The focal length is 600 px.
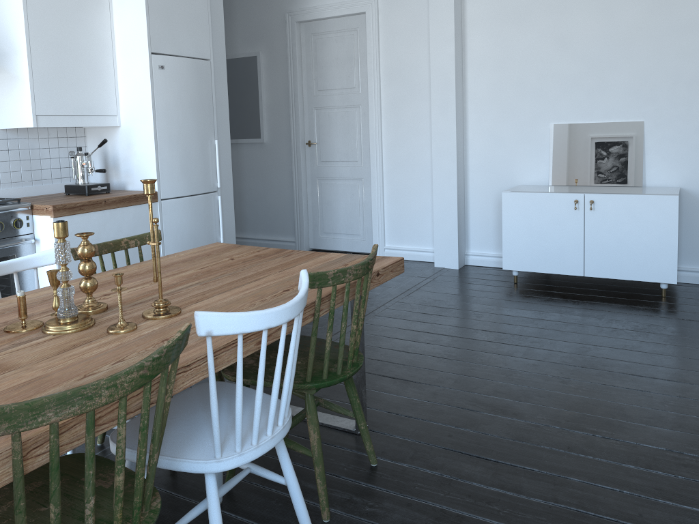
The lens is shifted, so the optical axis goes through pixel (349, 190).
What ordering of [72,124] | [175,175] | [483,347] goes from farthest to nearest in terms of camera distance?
[175,175] > [72,124] > [483,347]

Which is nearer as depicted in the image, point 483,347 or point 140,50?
point 483,347

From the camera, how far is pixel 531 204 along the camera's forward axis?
14.9ft

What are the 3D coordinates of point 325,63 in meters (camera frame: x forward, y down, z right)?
(6.01, -1.27, -0.24)

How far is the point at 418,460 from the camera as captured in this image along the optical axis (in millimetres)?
2266

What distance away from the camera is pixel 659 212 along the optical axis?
13.5 ft

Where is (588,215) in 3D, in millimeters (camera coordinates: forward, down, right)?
(4355, 180, 1734)

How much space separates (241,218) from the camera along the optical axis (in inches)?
263

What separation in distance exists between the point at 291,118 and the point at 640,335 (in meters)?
3.87

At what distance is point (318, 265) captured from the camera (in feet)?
7.86

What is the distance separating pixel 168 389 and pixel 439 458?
134 cm

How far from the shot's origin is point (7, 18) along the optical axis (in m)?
3.67

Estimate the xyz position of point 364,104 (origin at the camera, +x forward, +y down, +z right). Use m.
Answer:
(5.84, -0.84, 0.14)

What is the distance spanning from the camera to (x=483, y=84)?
5.20 metres

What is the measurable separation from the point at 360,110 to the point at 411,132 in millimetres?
598

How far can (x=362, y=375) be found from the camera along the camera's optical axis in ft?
8.18

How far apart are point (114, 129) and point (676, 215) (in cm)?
393

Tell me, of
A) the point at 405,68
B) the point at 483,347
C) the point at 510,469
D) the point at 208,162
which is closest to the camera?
the point at 510,469

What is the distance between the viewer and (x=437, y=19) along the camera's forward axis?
5135 millimetres

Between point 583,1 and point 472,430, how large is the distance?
3.62m

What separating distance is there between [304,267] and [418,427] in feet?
2.76

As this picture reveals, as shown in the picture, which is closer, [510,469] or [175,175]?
[510,469]

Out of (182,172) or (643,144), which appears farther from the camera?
(643,144)
